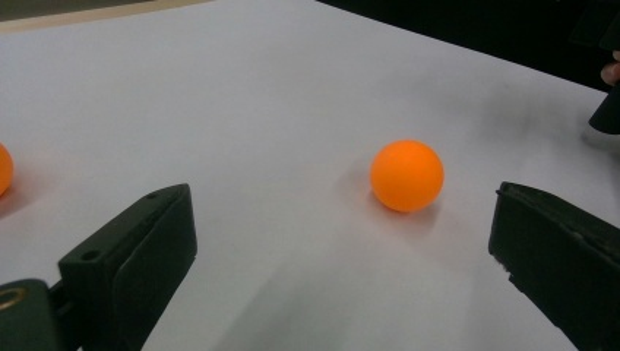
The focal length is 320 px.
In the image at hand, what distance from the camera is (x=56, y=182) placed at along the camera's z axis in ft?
0.56

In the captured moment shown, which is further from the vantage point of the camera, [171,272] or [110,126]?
[110,126]

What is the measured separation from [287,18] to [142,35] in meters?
0.19

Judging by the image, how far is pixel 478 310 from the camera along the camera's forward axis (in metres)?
0.15

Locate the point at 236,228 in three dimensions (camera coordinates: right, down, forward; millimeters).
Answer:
(-38, 27, 164)

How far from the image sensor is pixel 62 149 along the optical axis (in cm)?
19.0

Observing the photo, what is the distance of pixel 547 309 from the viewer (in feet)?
0.22

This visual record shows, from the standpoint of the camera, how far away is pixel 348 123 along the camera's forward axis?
0.25 meters

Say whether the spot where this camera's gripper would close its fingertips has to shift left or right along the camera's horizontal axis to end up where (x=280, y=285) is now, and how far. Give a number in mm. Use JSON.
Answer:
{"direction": "left", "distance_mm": 23}

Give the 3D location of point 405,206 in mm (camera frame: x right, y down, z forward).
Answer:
(51, 17, 170)

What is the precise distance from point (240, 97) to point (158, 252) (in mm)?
208

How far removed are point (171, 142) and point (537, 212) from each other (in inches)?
7.86

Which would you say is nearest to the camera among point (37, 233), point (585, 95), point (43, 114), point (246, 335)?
point (246, 335)

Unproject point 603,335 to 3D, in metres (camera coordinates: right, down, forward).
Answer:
(0.053, 0.029, 0.057)

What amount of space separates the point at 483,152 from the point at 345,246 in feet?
0.50

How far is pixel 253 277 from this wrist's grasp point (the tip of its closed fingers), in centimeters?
6.2

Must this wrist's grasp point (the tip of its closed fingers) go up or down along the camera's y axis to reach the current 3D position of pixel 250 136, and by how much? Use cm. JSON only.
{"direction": "up", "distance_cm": 3.5}

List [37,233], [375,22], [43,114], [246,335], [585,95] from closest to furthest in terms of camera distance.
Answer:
[246,335] → [37,233] → [43,114] → [585,95] → [375,22]

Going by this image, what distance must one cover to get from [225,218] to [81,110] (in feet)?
0.48

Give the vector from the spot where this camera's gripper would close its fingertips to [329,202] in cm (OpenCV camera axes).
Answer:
(0.2, 0.8, 7.2)

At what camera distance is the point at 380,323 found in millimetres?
137

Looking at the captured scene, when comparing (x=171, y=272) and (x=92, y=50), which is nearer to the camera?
(x=171, y=272)

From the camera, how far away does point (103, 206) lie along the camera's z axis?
0.16 metres

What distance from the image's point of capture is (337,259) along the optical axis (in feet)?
0.52

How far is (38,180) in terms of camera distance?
17.1 centimetres

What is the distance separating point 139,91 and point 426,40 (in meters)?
0.36
